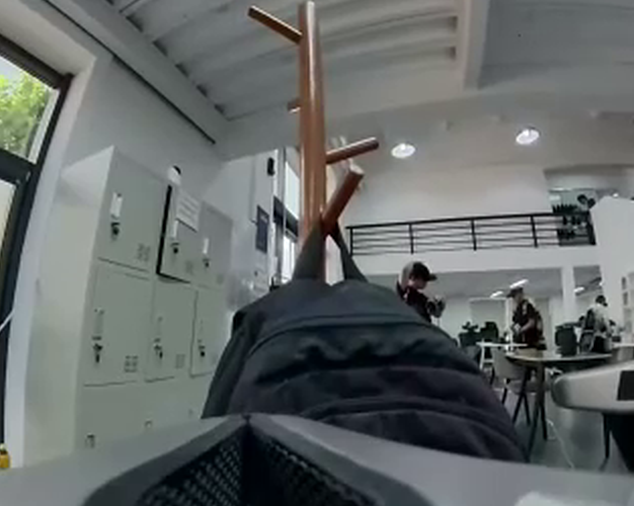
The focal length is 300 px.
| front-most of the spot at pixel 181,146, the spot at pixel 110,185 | The spot at pixel 110,185. |
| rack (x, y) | 308,120 |
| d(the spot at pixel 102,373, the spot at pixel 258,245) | 2.38 m. |
